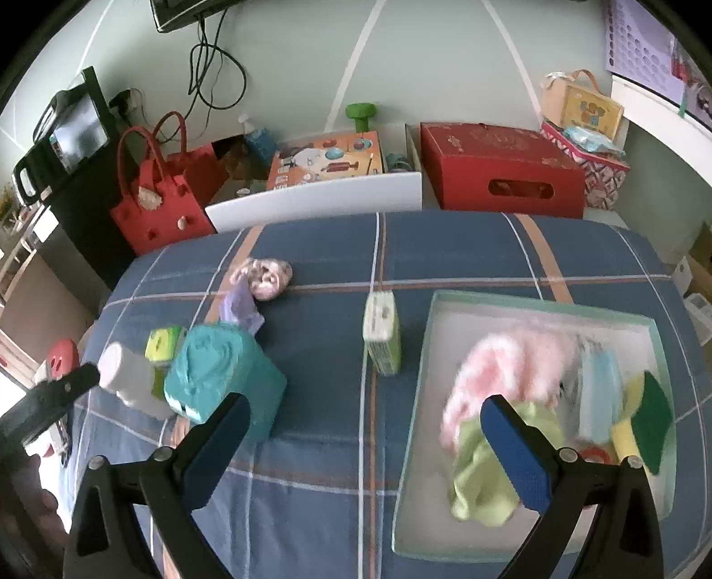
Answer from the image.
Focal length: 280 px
Q: How far is the tissue pack @ <382, 341> located from point <344, 546>?
[1] 0.361 m
[2] 0.173 m
A: [2] 0.173 m
Q: Any idea how far point <334, 418> is from point <344, 463>?
[1] 0.043 m
[2] 0.061 m
[3] 0.030 m
[4] 0.021 m
A: [1] 0.043 m
Q: How far away from the viewer does the tissue pack @ <382, 341> sit?
[1] 0.200 m
[2] 0.106 m
[3] 0.380 m
A: [1] 0.200 m
Q: Which of point <344, 463> and point <144, 297> is at the greater distance from the camera?
[1] point <144, 297>
[2] point <344, 463>
A: [1] point <144, 297>
Q: How far is point <334, 418> from where the picture was taken?
[1] 0.224 m
[2] 0.367 m
A: [1] 0.224 m
Q: What is the Euclidean distance between point <144, 297> and point <216, 235>?
[1] 0.173 m
[2] 0.095 m
A: [1] 0.173 m
Q: Which of the two, point <311, 201> or point <344, 546>, is further from the camera?
[1] point <344, 546>
[2] point <311, 201>
A: [2] point <311, 201>
